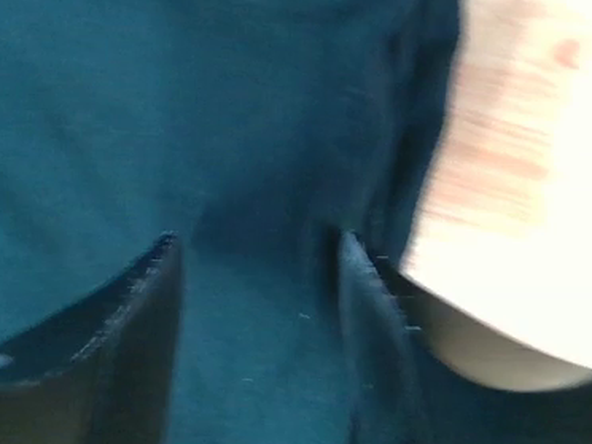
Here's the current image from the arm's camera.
which is nearer, the spot at [142, 311] or the spot at [551, 323]
Answer:
the spot at [142, 311]
If I'm looking through this camera, how far away is the spot at [193, 99]?
Answer:
14 centimetres
Tell me the distance from the viewpoint to the spot at [268, 31].
Answer:
13 centimetres
Report the depth value at the spot at [231, 113].
Answer:
14 centimetres
The spot at [231, 113] is how far from the spot at [551, 323]?
Answer:
10 centimetres
Looking at this photo, what's the depth of the spot at [234, 185]?
Answer:
14 centimetres
distance from camera to the spot at [446, 161]?
Answer:
15 centimetres
